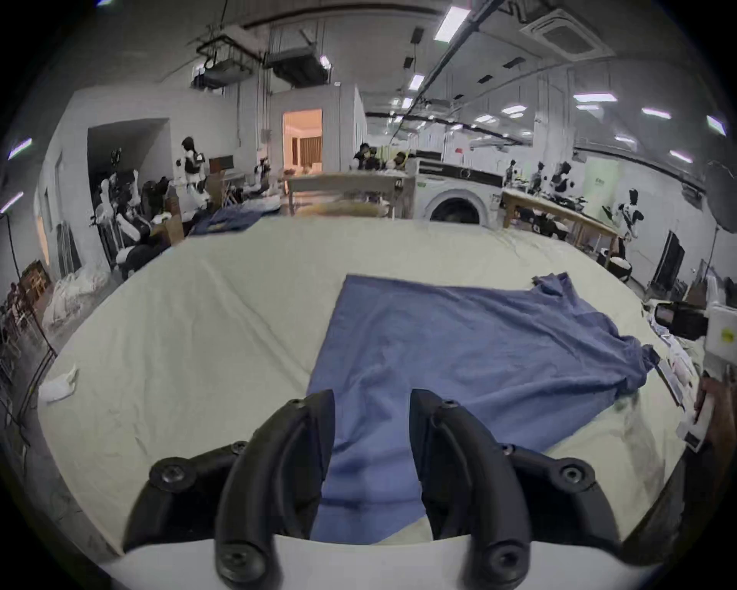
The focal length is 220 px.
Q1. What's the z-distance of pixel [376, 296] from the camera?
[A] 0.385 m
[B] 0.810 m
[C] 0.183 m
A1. A

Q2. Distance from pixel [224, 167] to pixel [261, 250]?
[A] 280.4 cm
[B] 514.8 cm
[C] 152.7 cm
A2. B

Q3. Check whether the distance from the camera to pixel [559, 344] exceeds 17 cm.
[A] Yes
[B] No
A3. A

